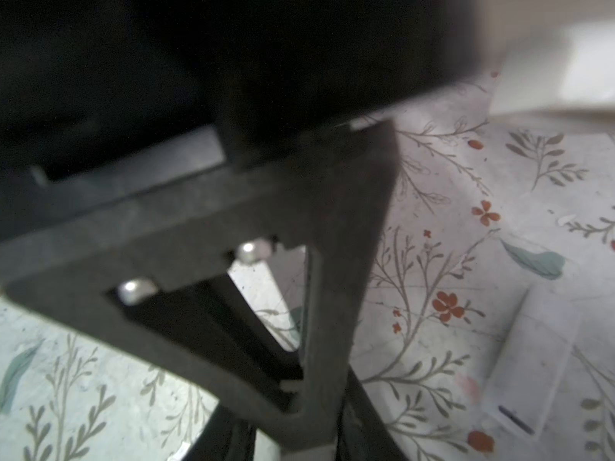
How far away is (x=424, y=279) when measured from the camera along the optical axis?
0.406 ft

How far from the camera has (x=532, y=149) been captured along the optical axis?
0.146 metres

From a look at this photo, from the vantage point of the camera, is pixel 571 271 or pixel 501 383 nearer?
pixel 501 383

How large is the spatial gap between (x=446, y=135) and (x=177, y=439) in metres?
0.190

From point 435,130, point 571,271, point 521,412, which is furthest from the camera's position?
point 435,130

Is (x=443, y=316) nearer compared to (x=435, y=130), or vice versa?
(x=443, y=316)

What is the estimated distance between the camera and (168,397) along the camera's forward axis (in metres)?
0.107

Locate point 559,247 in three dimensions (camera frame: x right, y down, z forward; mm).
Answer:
(119, 8, 129)

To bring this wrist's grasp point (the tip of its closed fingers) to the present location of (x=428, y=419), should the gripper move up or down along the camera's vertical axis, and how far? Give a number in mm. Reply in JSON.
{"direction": "down", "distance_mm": 21}

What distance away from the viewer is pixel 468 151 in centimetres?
14.6

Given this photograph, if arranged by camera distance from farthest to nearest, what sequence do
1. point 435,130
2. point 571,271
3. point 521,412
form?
point 435,130 → point 571,271 → point 521,412

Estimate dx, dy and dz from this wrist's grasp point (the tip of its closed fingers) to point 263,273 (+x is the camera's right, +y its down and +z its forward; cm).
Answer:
(-1.7, -3.0, 2.8)

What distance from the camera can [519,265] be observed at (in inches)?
4.97

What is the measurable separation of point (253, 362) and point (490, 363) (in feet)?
0.341

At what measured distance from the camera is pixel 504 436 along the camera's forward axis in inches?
4.15

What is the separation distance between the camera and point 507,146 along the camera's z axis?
14.7 centimetres

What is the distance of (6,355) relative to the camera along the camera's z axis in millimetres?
111

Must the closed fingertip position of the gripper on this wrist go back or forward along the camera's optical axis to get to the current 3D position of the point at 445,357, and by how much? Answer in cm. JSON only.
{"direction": "forward", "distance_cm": 1.8}

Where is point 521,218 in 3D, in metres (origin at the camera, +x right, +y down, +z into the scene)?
(0.106, -0.006, 0.134)

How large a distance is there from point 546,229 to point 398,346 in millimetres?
92

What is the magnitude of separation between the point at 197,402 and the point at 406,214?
125mm

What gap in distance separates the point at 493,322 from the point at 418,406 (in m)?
0.048

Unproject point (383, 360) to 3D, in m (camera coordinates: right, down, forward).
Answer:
(0.032, 0.052, 0.113)

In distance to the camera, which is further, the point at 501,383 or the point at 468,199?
the point at 468,199

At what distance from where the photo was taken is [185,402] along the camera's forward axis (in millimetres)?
106

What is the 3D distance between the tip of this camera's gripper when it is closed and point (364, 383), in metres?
0.033

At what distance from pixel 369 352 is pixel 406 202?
0.071 metres
